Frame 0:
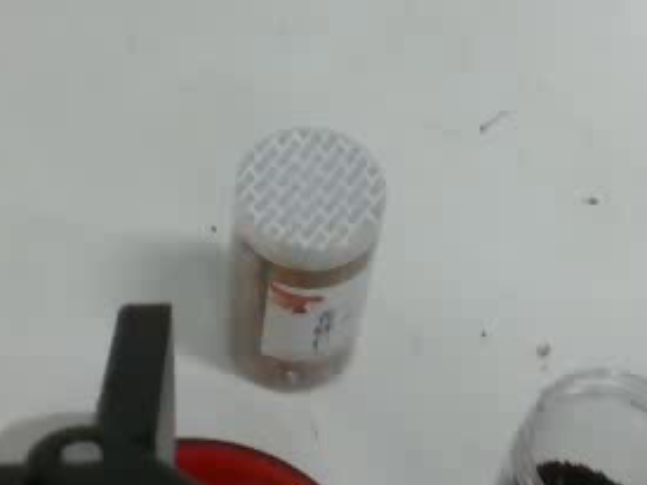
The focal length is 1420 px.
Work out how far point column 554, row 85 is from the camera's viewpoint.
0.796 m

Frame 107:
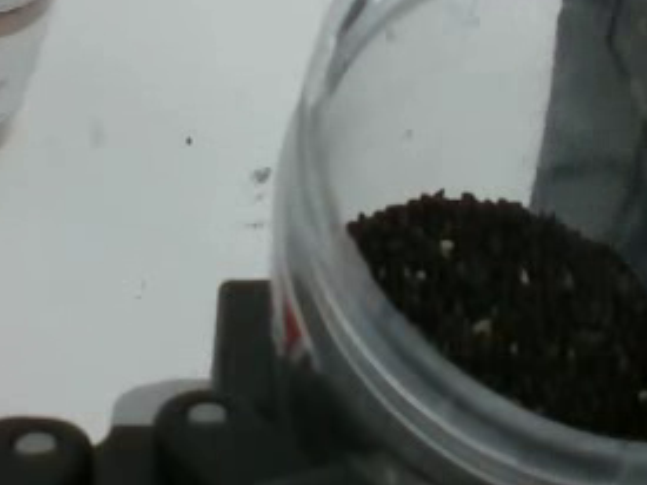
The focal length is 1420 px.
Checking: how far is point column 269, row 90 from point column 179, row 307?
0.099 m

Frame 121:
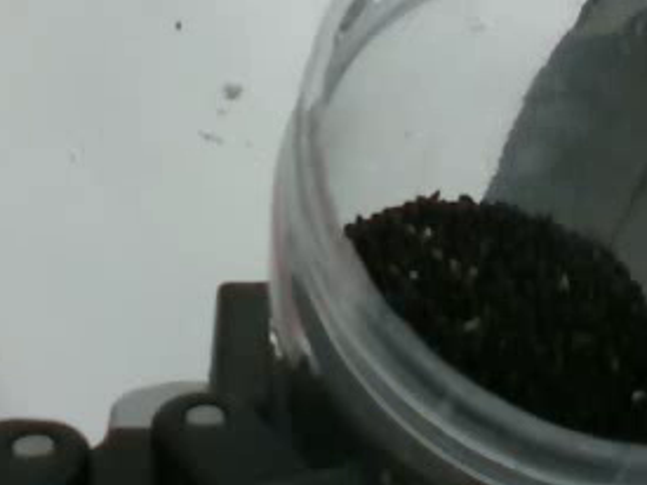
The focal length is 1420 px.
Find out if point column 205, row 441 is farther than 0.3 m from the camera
No

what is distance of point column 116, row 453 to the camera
0.146 m

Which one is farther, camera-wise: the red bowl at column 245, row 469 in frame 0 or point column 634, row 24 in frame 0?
Point column 634, row 24 in frame 0

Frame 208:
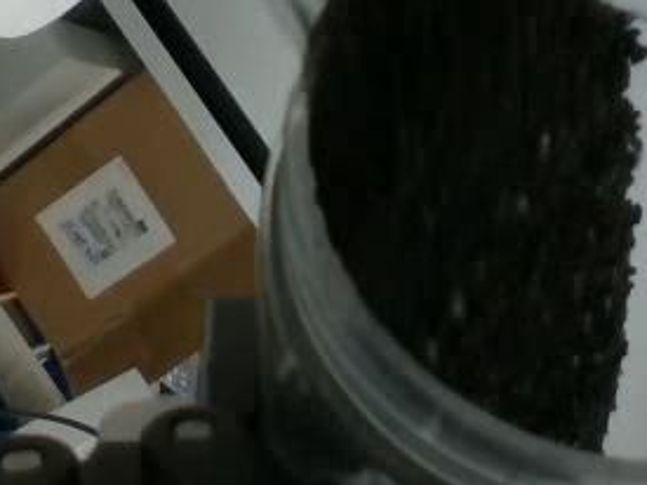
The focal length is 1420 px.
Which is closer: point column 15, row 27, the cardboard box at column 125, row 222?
Point column 15, row 27

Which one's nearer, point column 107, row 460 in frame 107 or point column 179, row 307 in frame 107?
Point column 107, row 460 in frame 107

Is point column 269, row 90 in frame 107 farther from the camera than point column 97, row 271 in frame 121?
Yes

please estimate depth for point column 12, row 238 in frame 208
1.300 m

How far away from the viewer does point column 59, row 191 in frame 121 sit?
0.434 m

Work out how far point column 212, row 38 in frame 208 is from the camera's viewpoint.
0.902 m

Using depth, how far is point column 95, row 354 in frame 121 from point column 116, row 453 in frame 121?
0.289 m

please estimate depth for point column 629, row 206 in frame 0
0.752 m

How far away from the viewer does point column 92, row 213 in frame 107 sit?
0.490 m

